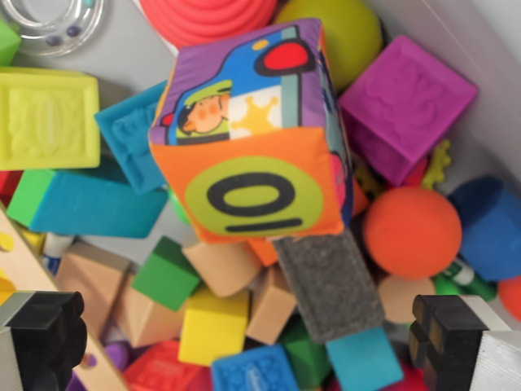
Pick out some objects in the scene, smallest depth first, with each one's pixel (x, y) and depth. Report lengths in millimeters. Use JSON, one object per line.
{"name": "colorful fabric cube", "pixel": [247, 133], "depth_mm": 165}
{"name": "lime green ball", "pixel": [354, 37], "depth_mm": 226}
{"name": "purple textured block", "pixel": [405, 102], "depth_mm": 229}
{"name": "yellow wooden cube", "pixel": [47, 121], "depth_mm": 243}
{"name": "orange ball", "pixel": [410, 232], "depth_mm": 248}
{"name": "blue textured block", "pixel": [124, 125], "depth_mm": 249}
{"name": "green wooden block", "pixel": [10, 41], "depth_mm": 257}
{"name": "blue textured block", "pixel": [490, 215], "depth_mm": 266}
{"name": "gray felt eraser", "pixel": [337, 296], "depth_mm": 269}
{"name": "clear plastic ring rattle", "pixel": [60, 36], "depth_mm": 276}
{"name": "blue textured block", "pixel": [100, 200], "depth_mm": 281}
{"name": "blue textured block", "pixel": [265, 367], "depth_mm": 298}
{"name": "yellow wooden cube", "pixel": [214, 327], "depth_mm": 300}
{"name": "blue textured block", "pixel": [365, 361], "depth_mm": 301}
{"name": "green wooden block", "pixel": [167, 277], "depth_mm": 302}
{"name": "yellow wooden cube", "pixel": [35, 239], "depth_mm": 303}
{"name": "green wooden block", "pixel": [310, 364], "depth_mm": 316}

